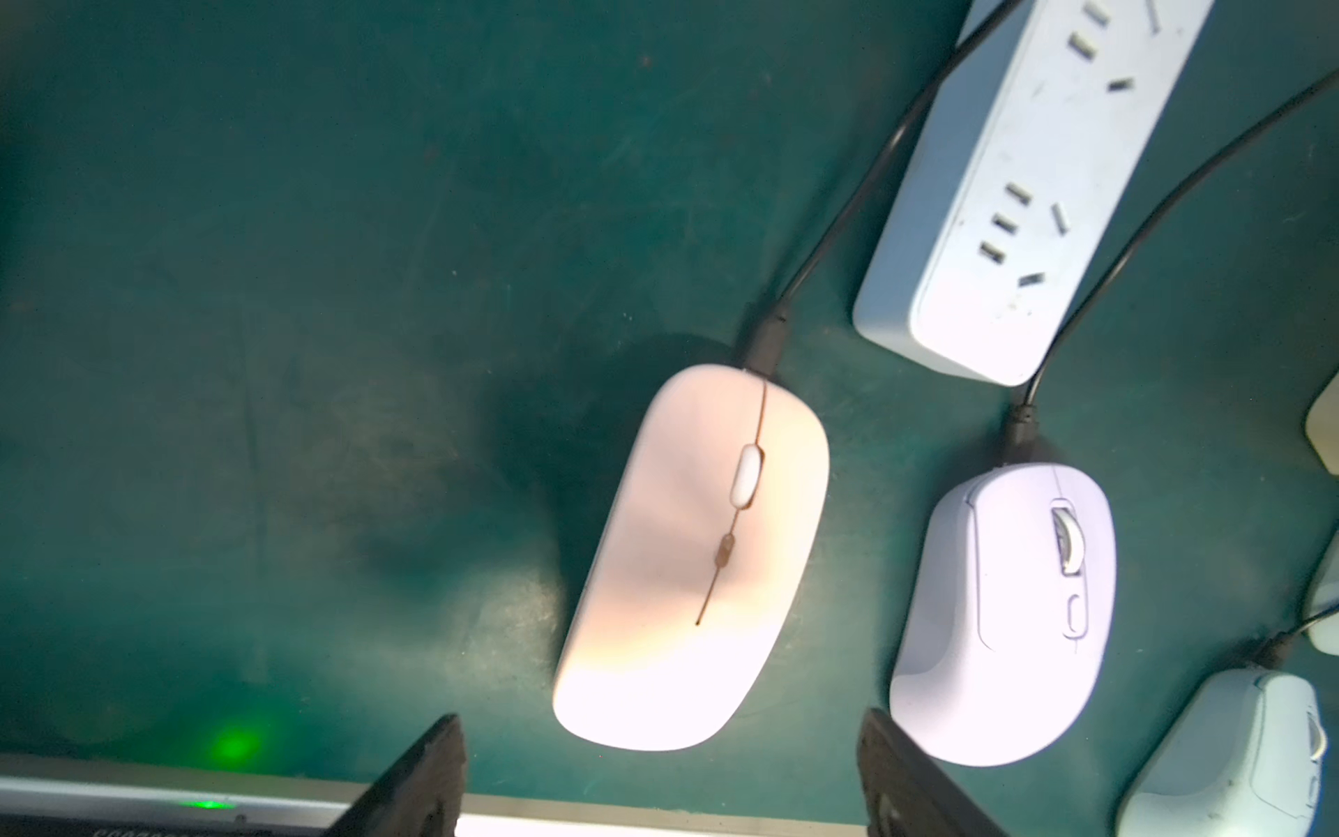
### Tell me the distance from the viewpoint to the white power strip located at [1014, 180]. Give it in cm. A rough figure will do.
11 centimeters

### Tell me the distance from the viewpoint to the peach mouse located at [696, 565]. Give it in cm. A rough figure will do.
12 centimeters

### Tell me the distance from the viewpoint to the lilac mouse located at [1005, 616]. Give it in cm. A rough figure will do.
14 centimeters

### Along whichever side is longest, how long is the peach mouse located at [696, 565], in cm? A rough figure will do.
11 centimeters

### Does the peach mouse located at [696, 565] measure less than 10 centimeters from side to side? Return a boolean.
True

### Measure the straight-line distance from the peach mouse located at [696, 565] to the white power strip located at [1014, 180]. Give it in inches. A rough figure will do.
4 inches

